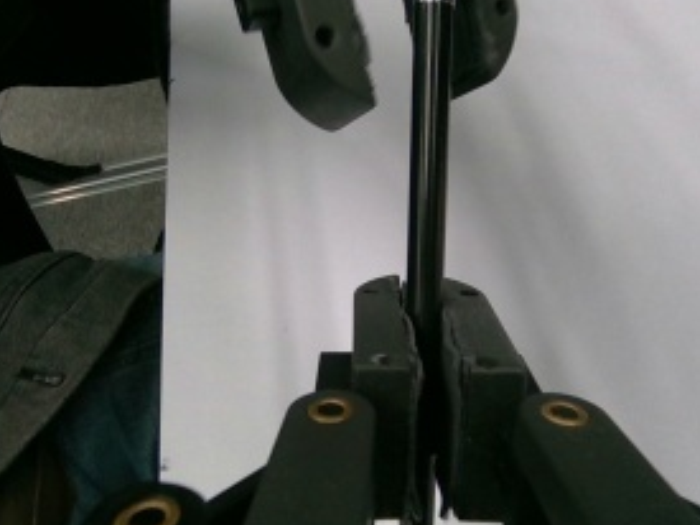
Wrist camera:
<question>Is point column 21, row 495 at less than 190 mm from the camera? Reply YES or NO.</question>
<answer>NO</answer>
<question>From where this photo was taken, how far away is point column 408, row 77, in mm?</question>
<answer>263 mm</answer>
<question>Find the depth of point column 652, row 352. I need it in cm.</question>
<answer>16.7 cm</answer>
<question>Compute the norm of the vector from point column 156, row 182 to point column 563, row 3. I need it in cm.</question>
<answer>100.2 cm</answer>
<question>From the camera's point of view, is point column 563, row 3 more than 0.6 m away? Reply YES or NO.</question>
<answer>NO</answer>
